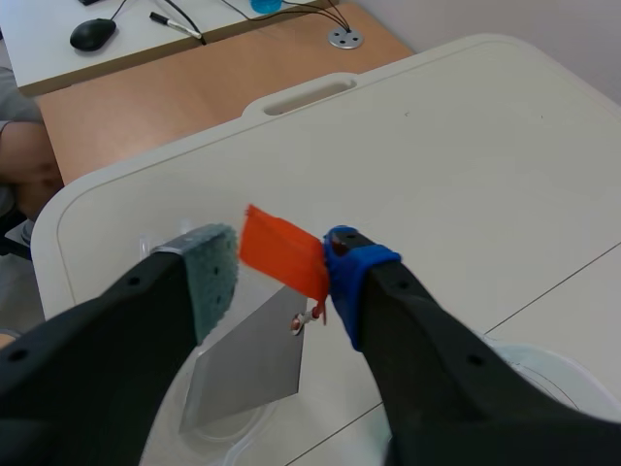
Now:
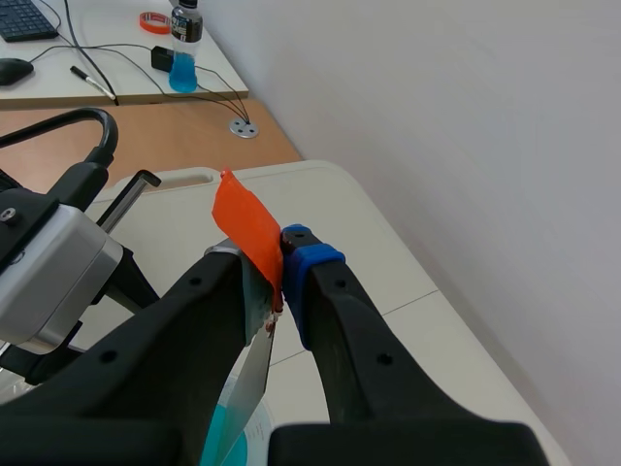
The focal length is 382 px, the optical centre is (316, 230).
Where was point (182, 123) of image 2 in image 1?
[277, 48]
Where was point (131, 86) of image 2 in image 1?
[213, 20]
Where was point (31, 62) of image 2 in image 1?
[112, 19]
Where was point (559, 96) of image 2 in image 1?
out of view
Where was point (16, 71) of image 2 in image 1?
[101, 32]
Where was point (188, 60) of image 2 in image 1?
out of view
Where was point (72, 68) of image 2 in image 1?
[151, 15]
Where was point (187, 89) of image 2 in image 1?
[272, 8]
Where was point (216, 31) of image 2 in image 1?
out of view
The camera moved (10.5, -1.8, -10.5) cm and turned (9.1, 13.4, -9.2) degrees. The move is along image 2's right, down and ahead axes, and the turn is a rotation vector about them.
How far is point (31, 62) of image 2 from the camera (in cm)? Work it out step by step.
Match in image 1: (112, 19)
Lens distortion: small
With the camera's turn undone = (112, 19) rotated by (-9.1, -13.4, 9.2) degrees = (41, 29)
Parallax in y = 29 - 62 = -33 px
Pixels from centre = 29 - 230 = -201 px
Depth = (focal length · move down - pixels from centre · move ahead) / parallax = (382 · (-1.8) - (-201) · (-10.5)) / (-33) = (-687.6 - 2110.5) / (-33) = -2798.1 / (-33) = 84.8 cm
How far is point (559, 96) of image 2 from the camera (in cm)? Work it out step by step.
Match in image 1: out of view, so can't triangulate
Estimated depth ≈ 47.1 cm
